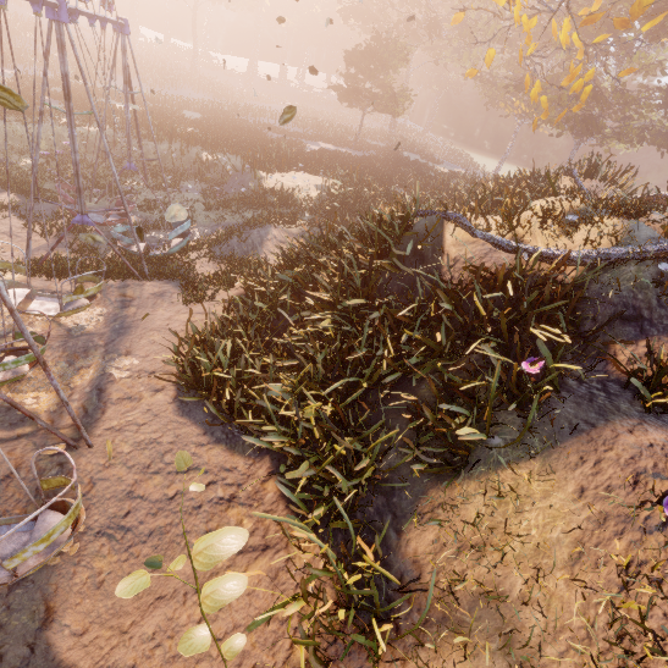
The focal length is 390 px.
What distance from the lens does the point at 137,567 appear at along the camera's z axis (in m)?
5.95

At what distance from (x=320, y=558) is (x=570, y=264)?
6.56m

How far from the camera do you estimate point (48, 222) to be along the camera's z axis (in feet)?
43.8

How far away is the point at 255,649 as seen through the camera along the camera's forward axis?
502cm

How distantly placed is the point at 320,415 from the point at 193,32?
64.1 meters

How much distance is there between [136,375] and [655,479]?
8.74 m

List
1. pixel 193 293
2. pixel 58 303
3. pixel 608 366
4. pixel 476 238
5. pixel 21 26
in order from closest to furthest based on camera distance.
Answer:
pixel 608 366 < pixel 476 238 < pixel 58 303 < pixel 193 293 < pixel 21 26

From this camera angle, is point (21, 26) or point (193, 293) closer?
point (193, 293)

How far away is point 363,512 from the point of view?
585 centimetres

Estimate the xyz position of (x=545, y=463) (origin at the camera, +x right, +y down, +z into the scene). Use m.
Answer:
(2.76, 1.69, 5.13)

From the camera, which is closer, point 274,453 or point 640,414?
point 640,414

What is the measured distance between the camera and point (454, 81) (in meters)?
62.6

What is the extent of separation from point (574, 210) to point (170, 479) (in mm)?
10833

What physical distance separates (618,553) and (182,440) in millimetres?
6528

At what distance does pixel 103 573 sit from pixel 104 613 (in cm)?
50

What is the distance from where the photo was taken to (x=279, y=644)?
16.5ft

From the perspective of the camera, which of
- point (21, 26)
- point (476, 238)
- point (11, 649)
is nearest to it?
point (11, 649)

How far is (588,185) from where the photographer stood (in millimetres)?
15362

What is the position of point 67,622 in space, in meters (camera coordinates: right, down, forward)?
(-3.51, 3.79, 5.28)

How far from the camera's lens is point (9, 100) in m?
1.79

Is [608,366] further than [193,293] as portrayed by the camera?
No

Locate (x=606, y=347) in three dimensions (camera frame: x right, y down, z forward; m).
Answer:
(4.56, 0.22, 6.51)

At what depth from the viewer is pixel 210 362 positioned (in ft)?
28.1
